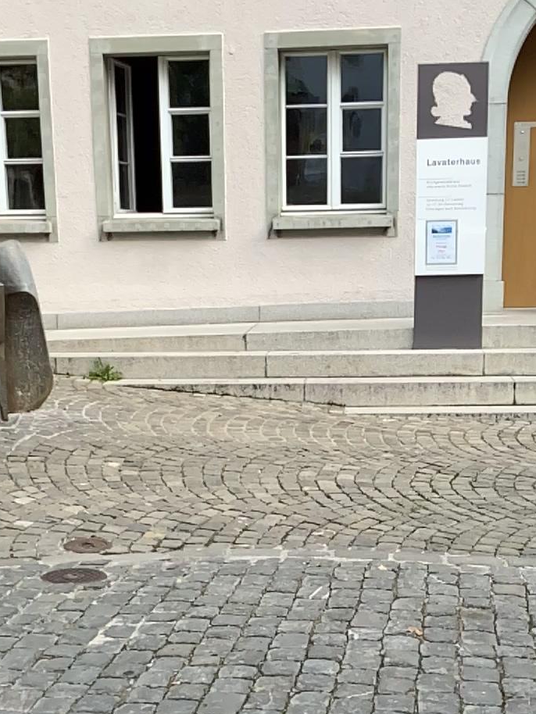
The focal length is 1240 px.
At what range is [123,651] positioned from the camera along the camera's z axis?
3.94 metres

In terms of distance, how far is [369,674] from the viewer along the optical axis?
3734 millimetres

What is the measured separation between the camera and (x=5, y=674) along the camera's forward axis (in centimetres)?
370

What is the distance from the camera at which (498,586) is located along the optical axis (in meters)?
4.69
